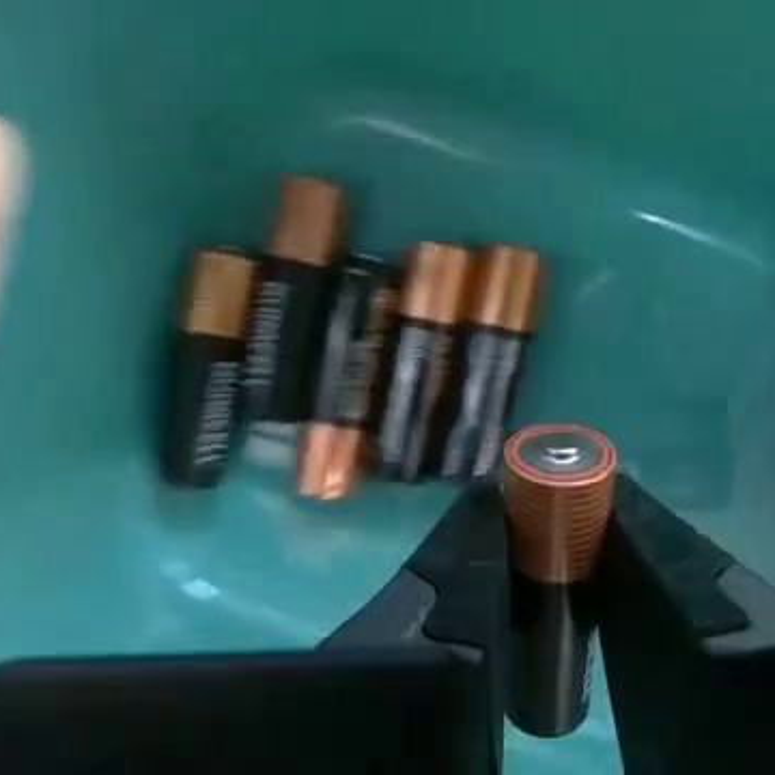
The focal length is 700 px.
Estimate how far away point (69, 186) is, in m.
0.109
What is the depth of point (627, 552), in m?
0.080
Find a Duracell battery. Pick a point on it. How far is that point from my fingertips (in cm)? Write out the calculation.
Where the fingertips would meet: pixel (550, 510), depth: about 10.9 cm
Duracell battery: pixel (207, 347), depth: about 14.0 cm
Forward = object depth - fingertip depth = 14.0 - 10.9 = 3.1 cm
Right of the fingertips: about -6.6 cm
Down from the fingertips: about -2.7 cm
Total distance = sqrt(forward^2 + right^2 + down^2) = sqrt(3.1^2 + (-6.6)^2 + (-2.7)^2) = 7.8 cm
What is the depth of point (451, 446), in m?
0.142
